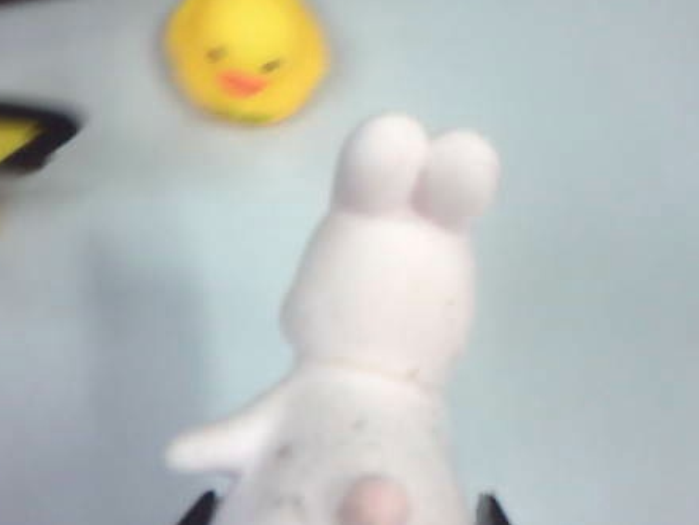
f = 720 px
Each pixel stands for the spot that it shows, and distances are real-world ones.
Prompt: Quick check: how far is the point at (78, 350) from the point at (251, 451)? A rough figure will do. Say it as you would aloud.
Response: one hundred thirteen millimetres

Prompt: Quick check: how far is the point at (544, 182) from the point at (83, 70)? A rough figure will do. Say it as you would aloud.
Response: one hundred forty-seven millimetres

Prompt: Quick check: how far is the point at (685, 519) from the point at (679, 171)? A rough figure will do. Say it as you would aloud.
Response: one hundred seventeen millimetres

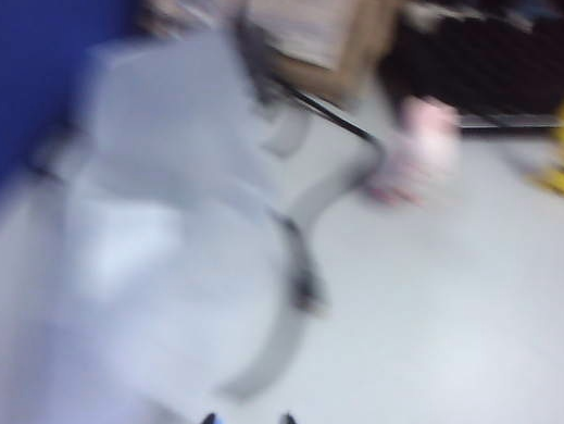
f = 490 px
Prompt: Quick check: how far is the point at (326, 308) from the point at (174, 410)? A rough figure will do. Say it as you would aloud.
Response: eighty-seven millimetres

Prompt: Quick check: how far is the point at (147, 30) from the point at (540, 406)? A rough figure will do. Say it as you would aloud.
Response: three hundred fifty-eight millimetres

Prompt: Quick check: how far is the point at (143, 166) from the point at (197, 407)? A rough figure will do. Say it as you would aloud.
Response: one hundred forty-eight millimetres

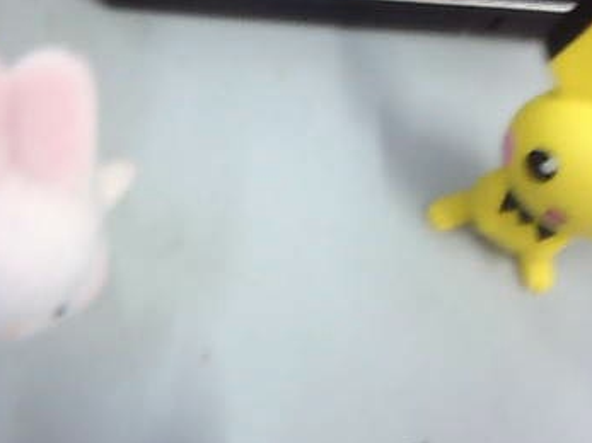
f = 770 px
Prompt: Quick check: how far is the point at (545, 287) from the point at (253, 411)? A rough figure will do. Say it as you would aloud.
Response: seventy-six millimetres

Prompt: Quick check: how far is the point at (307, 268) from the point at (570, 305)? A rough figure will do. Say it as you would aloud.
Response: sixty-four millimetres

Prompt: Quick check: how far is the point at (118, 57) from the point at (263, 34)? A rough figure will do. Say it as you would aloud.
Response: thirty-nine millimetres

